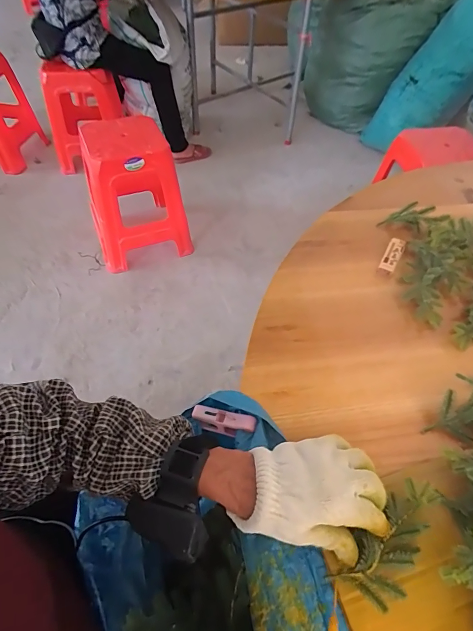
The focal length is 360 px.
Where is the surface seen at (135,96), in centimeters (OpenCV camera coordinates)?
(-48.8, -105.6, 180.3)

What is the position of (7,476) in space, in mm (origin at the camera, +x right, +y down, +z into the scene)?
(-188, 133, 296)

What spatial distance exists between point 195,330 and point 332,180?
3.683 ft

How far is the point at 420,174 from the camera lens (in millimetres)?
706

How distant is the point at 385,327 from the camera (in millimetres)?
475

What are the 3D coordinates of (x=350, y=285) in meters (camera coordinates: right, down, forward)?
(0.163, -0.042, 0.522)

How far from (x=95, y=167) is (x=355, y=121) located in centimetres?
199.1

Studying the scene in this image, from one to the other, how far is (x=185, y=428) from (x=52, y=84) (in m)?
1.75

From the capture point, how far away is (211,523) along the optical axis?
0.47 m

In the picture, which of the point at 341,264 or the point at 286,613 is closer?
the point at 286,613

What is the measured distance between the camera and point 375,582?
296 mm

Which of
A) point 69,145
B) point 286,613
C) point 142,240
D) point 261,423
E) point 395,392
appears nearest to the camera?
point 286,613

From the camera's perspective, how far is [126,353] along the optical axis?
128.4 centimetres

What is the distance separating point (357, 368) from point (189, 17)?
2.35m

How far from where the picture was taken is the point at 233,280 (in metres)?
1.59

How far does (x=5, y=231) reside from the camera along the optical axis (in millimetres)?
1577

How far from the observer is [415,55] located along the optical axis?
2.13 m

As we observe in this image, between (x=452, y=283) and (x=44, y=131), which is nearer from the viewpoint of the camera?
(x=452, y=283)

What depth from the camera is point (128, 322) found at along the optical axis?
1351mm

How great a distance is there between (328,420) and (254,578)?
0.546ft

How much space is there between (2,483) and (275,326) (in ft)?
1.07

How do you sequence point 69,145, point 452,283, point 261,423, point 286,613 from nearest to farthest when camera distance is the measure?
point 286,613 → point 261,423 → point 452,283 → point 69,145

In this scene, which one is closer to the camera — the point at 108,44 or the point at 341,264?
the point at 341,264
